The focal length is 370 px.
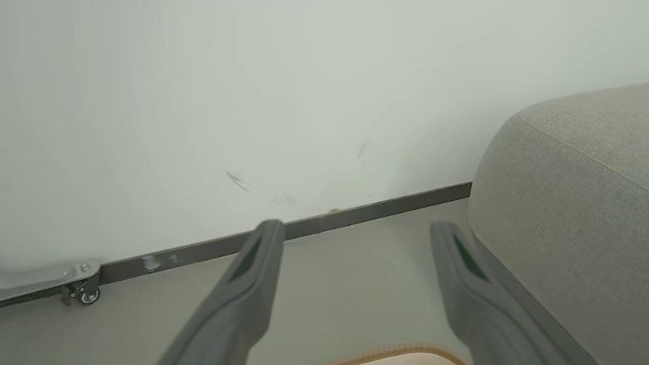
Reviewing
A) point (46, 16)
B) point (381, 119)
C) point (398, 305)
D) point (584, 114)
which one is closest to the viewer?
point (584, 114)

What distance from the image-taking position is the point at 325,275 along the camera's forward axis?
0.762 meters

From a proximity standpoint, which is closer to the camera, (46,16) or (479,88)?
(46,16)

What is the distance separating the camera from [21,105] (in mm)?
602

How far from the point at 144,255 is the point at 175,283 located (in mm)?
89

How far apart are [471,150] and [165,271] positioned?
2.430ft

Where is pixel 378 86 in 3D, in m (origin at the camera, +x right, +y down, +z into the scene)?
(0.108, -0.190, 0.734)

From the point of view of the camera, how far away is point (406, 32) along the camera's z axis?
0.686 meters

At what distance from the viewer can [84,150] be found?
660 mm

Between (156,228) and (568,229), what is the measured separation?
2.375 ft

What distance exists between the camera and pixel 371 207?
0.886 metres

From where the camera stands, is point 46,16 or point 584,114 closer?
point 584,114

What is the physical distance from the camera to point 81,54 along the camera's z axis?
58.8cm

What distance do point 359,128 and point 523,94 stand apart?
40.8 centimetres

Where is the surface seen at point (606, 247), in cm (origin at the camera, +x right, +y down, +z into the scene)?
(32.7, 7.6, 39.8)

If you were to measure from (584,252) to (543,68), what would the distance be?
0.546m

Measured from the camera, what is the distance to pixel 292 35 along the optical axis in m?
0.645

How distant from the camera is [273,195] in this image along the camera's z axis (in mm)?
804

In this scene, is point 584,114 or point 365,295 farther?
point 365,295

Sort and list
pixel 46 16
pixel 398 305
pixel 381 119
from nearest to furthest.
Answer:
pixel 46 16
pixel 398 305
pixel 381 119

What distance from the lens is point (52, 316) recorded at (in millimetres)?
733

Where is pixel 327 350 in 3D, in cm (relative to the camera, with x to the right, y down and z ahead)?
(0.6, 28.0, 62.3)

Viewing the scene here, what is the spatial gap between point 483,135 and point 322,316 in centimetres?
55.6
